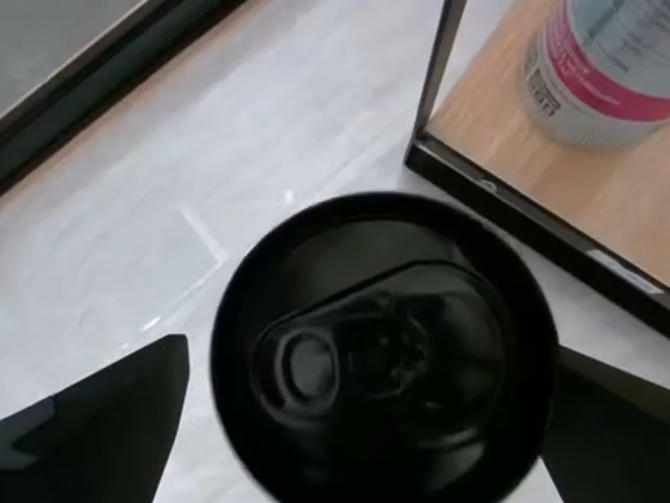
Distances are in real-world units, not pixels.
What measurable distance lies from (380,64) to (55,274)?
195 mm

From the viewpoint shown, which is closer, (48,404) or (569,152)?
(48,404)

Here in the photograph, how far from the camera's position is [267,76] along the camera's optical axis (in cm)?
25.4

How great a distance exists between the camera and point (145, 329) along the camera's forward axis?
240 mm

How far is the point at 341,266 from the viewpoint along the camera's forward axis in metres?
0.087

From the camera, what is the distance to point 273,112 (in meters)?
0.251

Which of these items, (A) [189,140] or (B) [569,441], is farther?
(A) [189,140]

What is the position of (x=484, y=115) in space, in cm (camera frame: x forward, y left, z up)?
(19.7, -5.7, 5.2)

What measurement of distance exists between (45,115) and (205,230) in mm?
100

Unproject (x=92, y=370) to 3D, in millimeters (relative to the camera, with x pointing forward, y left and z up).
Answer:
(238, 120, -59)

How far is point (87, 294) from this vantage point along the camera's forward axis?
243 millimetres

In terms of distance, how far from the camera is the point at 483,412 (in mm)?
82

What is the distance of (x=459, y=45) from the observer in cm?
24.8

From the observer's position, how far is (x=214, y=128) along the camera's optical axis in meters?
0.252

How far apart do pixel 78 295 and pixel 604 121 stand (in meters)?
0.238

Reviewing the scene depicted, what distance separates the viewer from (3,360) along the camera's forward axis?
24.1 cm

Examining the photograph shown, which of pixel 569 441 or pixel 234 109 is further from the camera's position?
pixel 234 109

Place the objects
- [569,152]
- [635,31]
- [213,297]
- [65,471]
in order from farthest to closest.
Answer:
[213,297]
[569,152]
[635,31]
[65,471]

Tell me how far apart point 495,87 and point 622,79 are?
0.057 meters

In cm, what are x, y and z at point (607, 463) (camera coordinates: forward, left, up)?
(7.9, -4.2, -3.3)

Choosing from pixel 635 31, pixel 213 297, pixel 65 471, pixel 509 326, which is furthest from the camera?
pixel 213 297

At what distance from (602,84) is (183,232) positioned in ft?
0.602

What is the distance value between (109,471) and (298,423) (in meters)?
0.030
